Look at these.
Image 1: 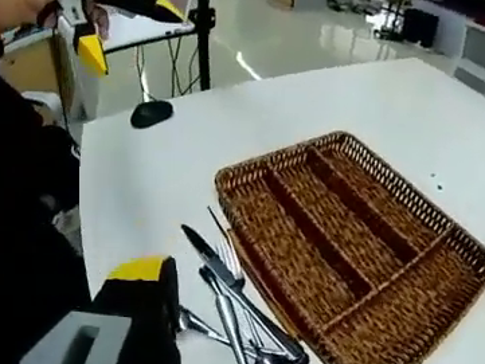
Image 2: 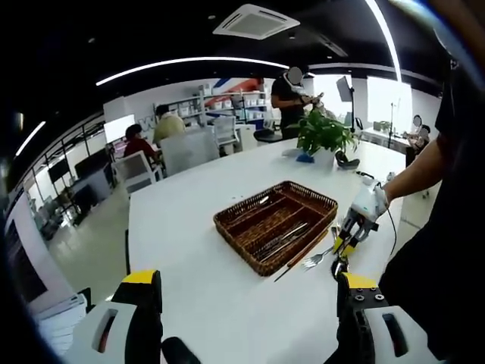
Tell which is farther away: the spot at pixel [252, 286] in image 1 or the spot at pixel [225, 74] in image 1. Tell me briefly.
The spot at pixel [225, 74] in image 1, I'd say.
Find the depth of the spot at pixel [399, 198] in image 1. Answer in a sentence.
The depth is 406 mm.
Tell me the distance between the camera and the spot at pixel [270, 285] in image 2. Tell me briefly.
Approximately 325 mm.
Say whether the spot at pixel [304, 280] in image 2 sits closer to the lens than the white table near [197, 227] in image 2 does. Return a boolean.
true
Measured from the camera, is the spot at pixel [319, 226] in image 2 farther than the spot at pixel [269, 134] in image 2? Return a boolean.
false
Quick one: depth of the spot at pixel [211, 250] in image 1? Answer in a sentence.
That's 382 mm.
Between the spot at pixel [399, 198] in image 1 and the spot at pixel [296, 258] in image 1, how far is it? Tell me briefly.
200 mm
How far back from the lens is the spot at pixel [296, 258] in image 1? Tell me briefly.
Depth: 364 mm.
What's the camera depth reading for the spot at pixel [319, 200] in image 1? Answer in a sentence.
I'd say 426 mm.
